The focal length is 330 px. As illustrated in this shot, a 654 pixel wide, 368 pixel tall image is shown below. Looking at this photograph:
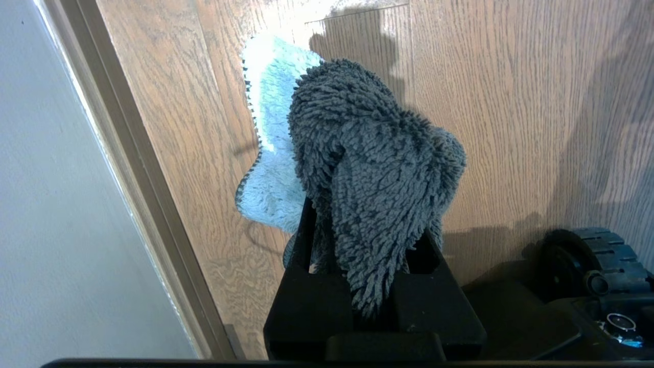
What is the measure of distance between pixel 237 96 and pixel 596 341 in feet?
1.66

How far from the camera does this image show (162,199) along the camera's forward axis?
1.725 feet

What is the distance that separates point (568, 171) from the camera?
508 millimetres

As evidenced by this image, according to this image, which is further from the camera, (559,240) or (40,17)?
(559,240)

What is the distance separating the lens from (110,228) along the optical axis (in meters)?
0.44

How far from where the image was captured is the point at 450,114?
1.565 ft

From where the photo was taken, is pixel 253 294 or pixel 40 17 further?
pixel 253 294

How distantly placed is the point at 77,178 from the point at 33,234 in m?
0.08

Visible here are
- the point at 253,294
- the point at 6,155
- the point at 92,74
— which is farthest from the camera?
the point at 253,294

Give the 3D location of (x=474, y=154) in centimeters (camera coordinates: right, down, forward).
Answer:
(21.8, -5.1, 50.0)

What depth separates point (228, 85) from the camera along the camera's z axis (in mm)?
470

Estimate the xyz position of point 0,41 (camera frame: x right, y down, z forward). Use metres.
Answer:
(-0.326, -0.146, 0.329)

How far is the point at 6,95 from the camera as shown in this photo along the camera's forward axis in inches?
12.88

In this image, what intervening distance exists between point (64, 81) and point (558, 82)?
2.084 ft

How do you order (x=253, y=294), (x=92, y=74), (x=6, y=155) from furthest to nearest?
(x=253, y=294)
(x=92, y=74)
(x=6, y=155)

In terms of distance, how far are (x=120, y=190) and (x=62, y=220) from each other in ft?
0.31

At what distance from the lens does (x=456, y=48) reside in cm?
44.0

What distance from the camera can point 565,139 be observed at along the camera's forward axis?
48.7cm

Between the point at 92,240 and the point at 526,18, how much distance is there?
0.61 meters

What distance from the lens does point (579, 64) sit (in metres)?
0.44

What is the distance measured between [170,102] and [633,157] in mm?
691

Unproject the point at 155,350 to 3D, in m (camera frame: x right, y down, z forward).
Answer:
(-0.264, 0.245, 0.499)

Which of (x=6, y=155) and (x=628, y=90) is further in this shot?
(x=628, y=90)
